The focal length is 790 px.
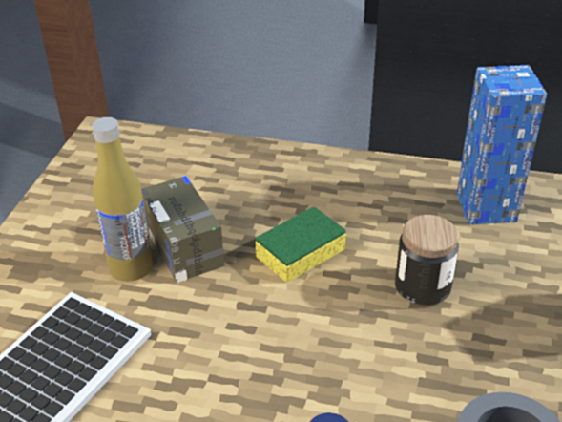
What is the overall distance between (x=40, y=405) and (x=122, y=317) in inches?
6.01

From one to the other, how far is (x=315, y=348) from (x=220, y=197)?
1.078ft

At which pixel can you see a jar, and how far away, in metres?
(426, 260), 0.963 metres

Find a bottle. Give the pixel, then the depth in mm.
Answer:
[119,206], 976 mm

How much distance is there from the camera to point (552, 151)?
2048mm

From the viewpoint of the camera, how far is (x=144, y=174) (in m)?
1.24

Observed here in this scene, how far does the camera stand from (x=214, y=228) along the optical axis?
102.8 centimetres

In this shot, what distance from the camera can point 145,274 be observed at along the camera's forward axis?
1.06 meters

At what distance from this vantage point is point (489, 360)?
944 mm

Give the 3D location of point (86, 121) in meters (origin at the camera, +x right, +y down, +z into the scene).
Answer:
(-0.338, -0.155, 1.365)

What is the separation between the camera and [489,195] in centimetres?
110.5

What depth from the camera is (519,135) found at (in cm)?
104.3

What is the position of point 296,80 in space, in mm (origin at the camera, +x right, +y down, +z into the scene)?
(57, -484, 2919)

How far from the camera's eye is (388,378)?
0.93 metres

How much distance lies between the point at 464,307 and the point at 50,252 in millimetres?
571

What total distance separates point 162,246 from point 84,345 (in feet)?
0.59
